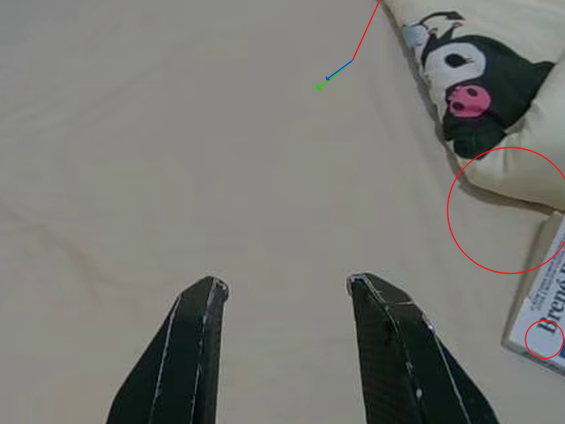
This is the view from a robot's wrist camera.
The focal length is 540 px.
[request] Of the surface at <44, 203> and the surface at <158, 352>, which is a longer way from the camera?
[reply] The surface at <44, 203> sits farther back.
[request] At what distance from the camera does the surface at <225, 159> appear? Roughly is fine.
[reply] Roughly 576 mm.
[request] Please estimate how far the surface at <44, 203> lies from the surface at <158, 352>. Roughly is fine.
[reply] Around 508 mm.
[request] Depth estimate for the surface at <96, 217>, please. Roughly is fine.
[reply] That's 526 mm.
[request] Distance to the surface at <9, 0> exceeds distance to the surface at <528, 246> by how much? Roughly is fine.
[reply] Approximately 290 mm.
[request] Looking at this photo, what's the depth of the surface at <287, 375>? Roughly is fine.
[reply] Depth: 428 mm.
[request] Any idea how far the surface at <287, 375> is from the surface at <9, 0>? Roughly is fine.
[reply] Just about 719 mm.
